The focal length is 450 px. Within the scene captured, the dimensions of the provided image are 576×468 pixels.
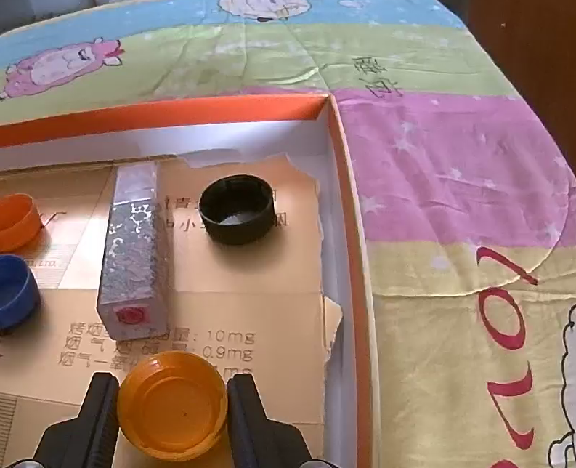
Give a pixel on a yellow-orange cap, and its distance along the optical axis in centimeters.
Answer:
[172,407], 11.2 centimeters

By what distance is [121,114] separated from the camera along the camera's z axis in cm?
20.0

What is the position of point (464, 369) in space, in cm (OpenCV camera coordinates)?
(6.3, 4.4, 14.3)

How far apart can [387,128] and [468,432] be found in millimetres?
163

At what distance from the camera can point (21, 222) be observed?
172mm

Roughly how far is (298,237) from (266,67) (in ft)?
0.538

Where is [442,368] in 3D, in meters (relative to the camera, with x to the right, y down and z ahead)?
(0.055, 0.044, 0.143)

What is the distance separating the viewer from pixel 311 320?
0.495 ft

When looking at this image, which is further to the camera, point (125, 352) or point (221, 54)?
point (221, 54)

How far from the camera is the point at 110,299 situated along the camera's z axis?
13.1 cm

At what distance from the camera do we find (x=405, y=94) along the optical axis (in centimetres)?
26.8

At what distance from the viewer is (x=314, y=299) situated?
15.7cm

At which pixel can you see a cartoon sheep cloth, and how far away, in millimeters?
(512, 238), 185 millimeters

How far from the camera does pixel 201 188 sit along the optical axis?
198 mm

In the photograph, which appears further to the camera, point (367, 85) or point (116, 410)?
point (367, 85)

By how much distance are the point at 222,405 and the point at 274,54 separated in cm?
26.2

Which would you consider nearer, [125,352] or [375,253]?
[125,352]

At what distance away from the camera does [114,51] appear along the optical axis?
1.106 feet

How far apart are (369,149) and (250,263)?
0.098 m
